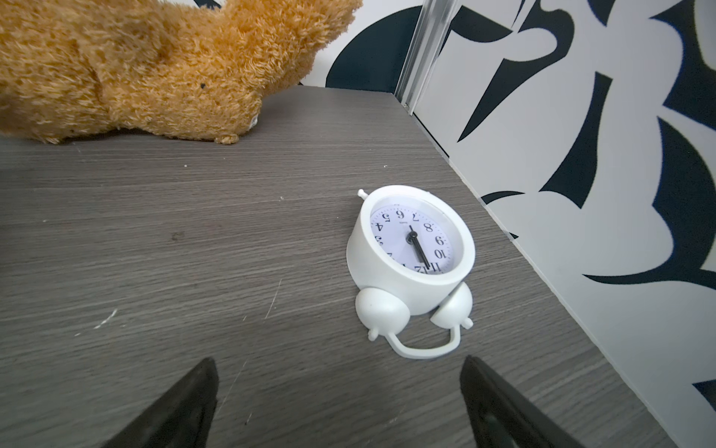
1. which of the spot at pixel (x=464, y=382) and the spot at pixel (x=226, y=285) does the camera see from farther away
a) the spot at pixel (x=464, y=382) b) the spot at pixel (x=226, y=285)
b) the spot at pixel (x=226, y=285)
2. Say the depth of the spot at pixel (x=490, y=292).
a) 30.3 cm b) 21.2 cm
b) 21.2 cm
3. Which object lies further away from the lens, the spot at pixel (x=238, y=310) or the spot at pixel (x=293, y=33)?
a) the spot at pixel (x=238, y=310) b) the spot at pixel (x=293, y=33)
b) the spot at pixel (x=293, y=33)
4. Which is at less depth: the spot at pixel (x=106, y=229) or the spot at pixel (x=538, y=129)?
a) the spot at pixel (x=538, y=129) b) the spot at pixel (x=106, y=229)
b) the spot at pixel (x=106, y=229)
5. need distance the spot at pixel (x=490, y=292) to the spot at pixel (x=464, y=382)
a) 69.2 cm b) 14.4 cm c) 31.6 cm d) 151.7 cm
b) 14.4 cm
